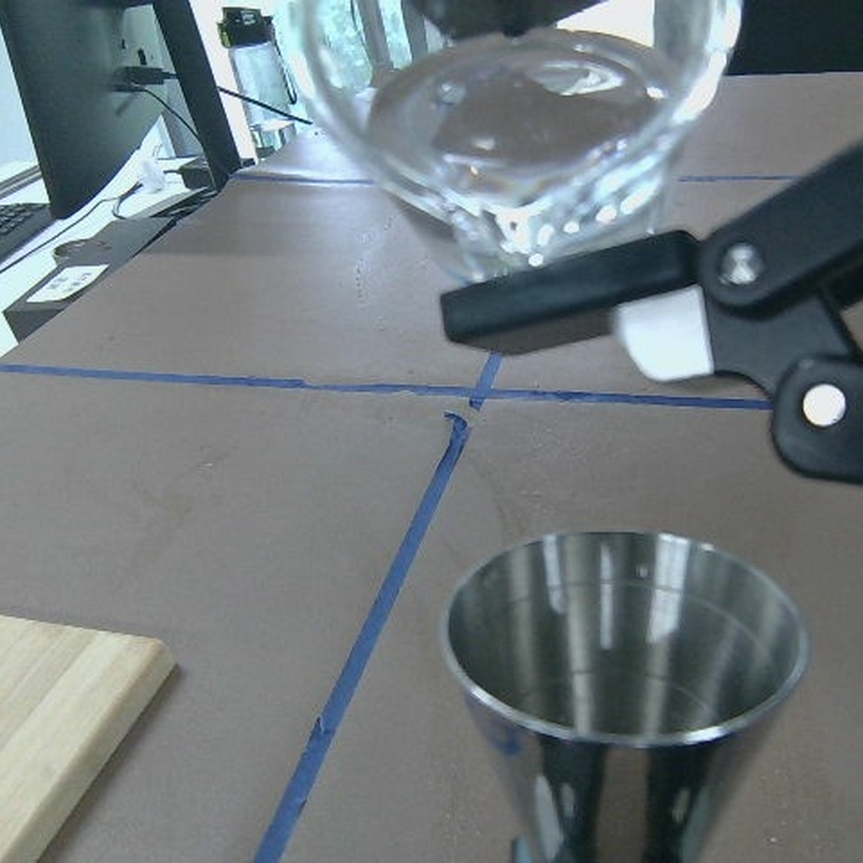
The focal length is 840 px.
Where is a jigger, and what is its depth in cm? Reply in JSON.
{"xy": [624, 664], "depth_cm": 18.9}
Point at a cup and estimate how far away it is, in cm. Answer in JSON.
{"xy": [520, 124], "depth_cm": 11.2}
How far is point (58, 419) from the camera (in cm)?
58.0
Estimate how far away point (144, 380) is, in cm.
61.6
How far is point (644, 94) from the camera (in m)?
0.112
